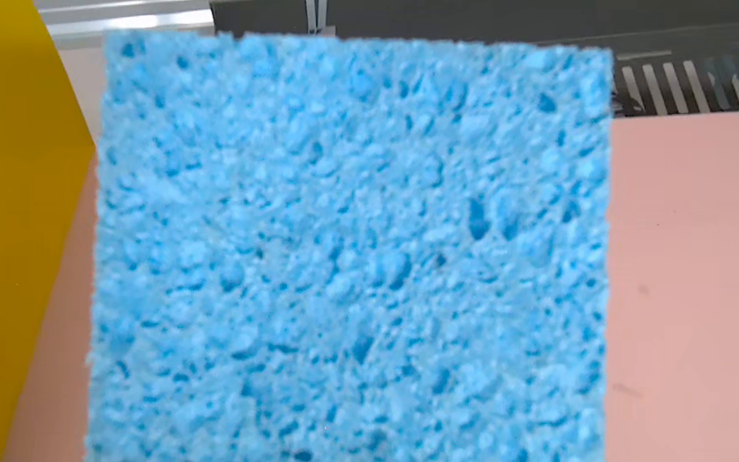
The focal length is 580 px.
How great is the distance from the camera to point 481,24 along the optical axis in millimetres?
382

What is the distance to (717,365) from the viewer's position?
0.19m

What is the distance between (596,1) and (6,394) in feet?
1.24

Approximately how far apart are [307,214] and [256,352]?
1.9cm

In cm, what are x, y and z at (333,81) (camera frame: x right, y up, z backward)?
(-0.5, 1.9, -8.1)

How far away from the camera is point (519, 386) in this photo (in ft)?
0.26

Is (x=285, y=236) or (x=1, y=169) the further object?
(x=1, y=169)

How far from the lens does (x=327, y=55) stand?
0.268ft

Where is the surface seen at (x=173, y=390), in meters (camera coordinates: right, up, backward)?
(-0.027, -0.020, -0.075)

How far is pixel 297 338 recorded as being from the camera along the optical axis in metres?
0.08

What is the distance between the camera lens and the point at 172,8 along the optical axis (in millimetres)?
333

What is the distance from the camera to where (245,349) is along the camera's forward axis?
0.08 meters

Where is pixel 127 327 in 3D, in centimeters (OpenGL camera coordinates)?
(-3.3, -1.2, -7.5)

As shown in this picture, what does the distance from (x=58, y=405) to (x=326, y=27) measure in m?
0.26

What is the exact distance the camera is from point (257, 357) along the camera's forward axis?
0.08m

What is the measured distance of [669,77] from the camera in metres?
0.41

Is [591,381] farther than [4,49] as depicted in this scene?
No

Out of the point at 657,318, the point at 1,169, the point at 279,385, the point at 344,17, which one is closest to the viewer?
the point at 279,385

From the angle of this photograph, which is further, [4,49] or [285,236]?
[4,49]

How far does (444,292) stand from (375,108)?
25 millimetres

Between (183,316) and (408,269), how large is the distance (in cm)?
3.1

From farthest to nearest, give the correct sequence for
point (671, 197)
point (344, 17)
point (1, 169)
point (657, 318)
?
1. point (344, 17)
2. point (671, 197)
3. point (657, 318)
4. point (1, 169)

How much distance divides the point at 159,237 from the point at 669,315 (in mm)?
179
